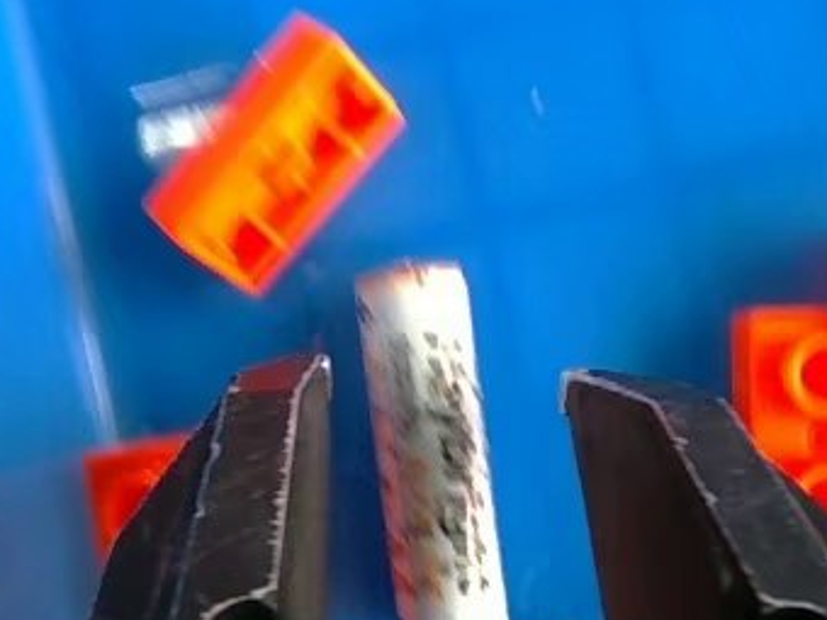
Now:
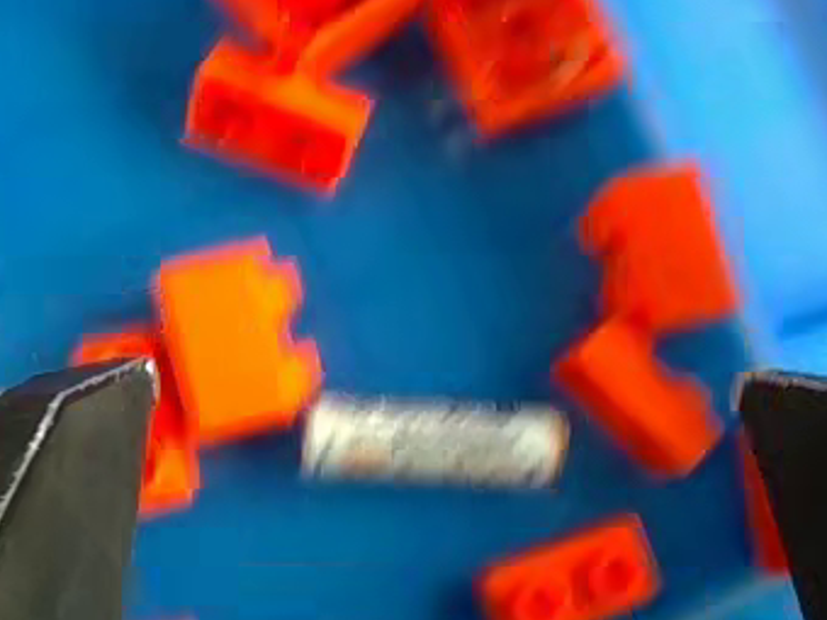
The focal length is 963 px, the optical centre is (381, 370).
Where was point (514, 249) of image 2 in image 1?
out of view
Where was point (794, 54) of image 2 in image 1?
out of view
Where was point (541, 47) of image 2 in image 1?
out of view
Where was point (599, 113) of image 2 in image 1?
out of view
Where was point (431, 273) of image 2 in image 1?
out of view
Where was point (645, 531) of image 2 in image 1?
out of view
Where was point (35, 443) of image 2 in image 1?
on the gripper
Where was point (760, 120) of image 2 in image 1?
out of view
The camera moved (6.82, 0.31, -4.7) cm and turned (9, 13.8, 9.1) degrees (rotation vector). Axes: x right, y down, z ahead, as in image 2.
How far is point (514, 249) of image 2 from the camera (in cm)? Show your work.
Same point in image 1: out of view, so can't triangulate
Depth by eye: about 17.8 cm
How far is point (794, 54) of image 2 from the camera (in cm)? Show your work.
Same point in image 1: out of view, so can't triangulate
Depth by eye: about 15.3 cm
